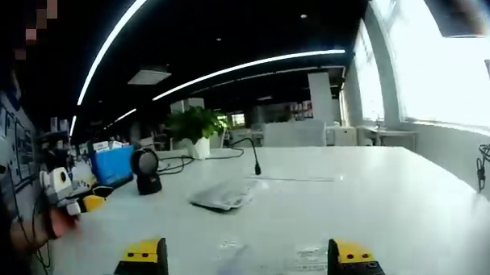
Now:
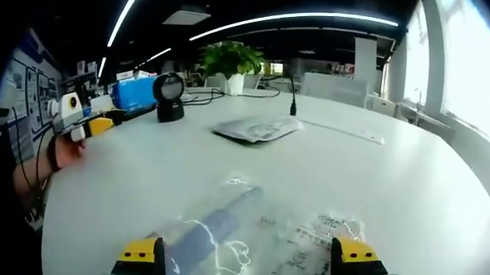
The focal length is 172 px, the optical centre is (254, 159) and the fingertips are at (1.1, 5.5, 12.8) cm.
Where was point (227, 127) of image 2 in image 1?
[202, 198]
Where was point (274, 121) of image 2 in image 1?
[242, 185]
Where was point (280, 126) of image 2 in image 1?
[248, 189]
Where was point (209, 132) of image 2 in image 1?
[187, 203]
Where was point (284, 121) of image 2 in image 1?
[251, 184]
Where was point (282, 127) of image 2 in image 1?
[250, 191]
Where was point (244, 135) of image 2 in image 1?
[218, 204]
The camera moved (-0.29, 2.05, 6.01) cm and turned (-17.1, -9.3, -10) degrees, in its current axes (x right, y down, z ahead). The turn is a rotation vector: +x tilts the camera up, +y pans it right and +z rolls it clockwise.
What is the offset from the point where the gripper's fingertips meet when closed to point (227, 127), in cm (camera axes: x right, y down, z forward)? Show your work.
Same point in image 1: (202, 198)
Lens distortion: too large to triangulate
Depth ≈ 33.3 cm
Right of the camera ≈ -5.4 cm
Down from the camera ≈ -6.3 cm
From the fingertips = (right, down, depth) − fingertips = (-5.4, -6.3, 33.3) − (1.1, 5.5, 12.8) = (-6.5, -11.8, 20.5) cm
Would the fingertips close on that exact spot? no
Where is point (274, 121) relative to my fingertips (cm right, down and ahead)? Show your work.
Same point in image 1: (242, 185)
Lens distortion: too large to triangulate
Depth ≈ 34.9 cm
Right of the camera ≈ 4.1 cm
Down from the camera ≈ -8.0 cm
From the fingertips = (right, down, depth) − fingertips = (4.1, -8.0, 34.9) − (1.1, 5.5, 12.8) = (3.0, -13.5, 22.1) cm
Would the fingertips close on that exact spot? no
